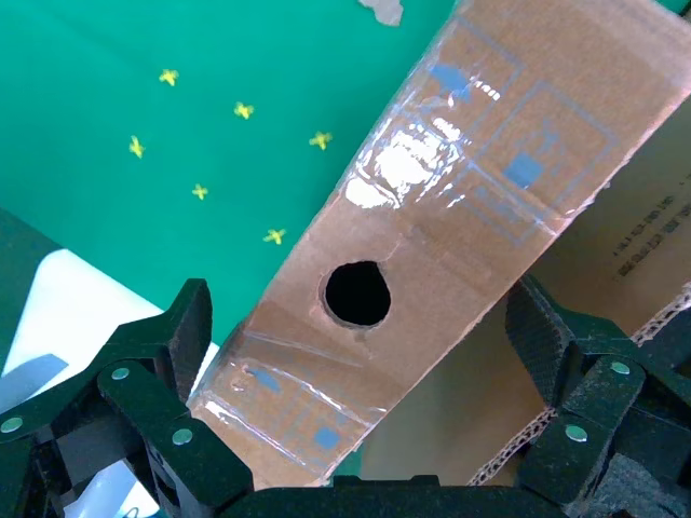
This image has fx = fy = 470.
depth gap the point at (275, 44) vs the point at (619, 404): 247 mm
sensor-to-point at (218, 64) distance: 349 mm
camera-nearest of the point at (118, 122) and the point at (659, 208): The point at (659, 208)
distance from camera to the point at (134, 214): 411 mm
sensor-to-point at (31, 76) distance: 372 mm
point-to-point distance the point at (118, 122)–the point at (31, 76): 78 mm
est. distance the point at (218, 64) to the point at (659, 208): 298 mm
